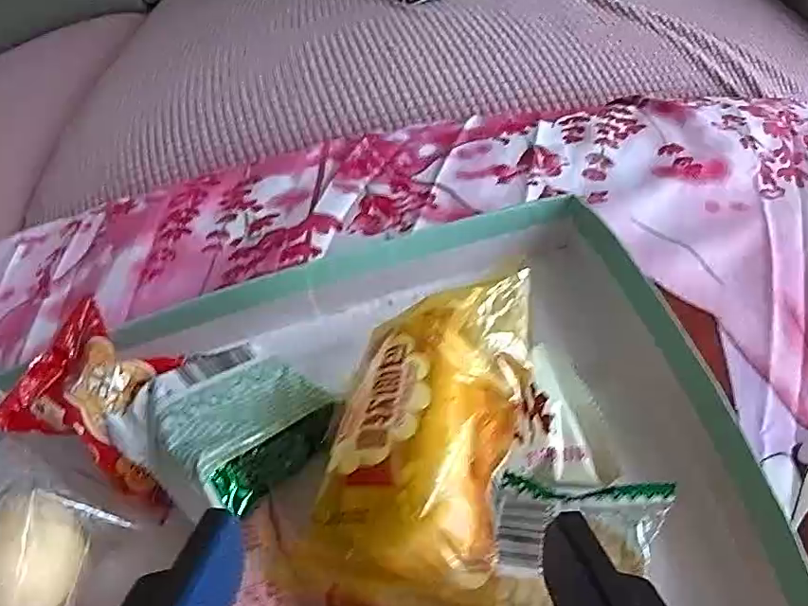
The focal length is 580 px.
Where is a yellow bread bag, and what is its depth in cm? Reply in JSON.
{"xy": [401, 533], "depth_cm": 13.6}
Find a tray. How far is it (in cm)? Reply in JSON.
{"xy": [727, 559], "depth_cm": 16.2}
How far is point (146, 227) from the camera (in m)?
0.309
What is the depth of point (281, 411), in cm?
19.4
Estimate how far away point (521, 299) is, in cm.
17.0
